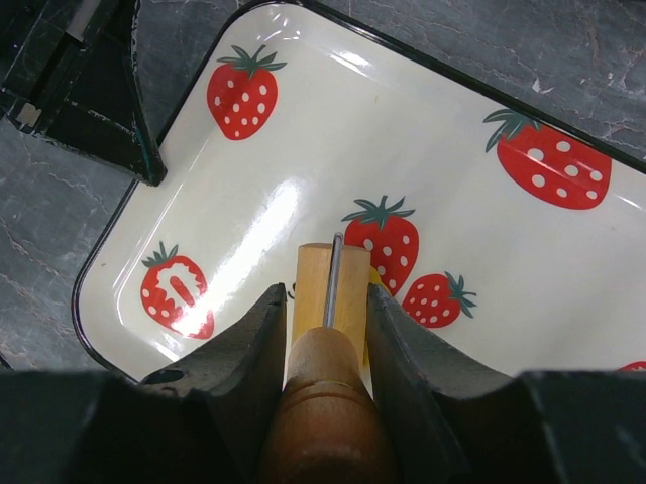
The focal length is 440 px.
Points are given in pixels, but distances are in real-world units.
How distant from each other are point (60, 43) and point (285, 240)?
0.153 m

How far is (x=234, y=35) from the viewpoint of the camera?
0.294 m

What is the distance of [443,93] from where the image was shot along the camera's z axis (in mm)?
269

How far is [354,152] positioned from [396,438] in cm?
22.0

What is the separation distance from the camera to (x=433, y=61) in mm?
267

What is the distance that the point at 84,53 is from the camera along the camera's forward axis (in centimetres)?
21.0

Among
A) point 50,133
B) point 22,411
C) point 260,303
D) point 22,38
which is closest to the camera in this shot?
point 22,411

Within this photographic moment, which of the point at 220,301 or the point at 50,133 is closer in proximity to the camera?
the point at 50,133

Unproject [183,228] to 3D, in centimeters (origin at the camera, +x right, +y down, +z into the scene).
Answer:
(-9.2, -0.9, 29.0)

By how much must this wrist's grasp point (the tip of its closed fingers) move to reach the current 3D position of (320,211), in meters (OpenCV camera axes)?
(-0.004, -0.037, 0.126)

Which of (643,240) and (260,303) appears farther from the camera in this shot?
(643,240)

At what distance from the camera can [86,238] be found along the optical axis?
304 mm

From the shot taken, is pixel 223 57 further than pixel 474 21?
Yes

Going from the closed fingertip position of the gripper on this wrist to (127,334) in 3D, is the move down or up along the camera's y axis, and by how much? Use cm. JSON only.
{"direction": "down", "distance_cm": 4.3}

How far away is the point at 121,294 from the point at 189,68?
161 millimetres

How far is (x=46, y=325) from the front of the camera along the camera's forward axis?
0.305 metres

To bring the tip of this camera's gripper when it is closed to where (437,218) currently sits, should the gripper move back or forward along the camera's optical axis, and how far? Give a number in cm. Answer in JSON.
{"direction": "forward", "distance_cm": 11.4}

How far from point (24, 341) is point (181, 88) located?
0.208 metres

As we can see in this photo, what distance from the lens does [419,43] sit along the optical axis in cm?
27.7

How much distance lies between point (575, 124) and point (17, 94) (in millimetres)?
294

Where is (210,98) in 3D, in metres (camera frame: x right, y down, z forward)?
(-0.075, -0.096, 0.293)

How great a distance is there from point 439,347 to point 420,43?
0.241 meters

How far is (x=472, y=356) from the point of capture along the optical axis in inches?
10.02

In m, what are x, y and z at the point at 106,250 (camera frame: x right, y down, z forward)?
(-0.146, 0.006, 0.297)

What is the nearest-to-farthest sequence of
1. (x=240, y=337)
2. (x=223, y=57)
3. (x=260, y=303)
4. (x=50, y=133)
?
(x=240, y=337)
(x=260, y=303)
(x=50, y=133)
(x=223, y=57)

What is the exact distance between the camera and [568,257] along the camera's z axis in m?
0.250

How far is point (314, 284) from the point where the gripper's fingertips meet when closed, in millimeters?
70
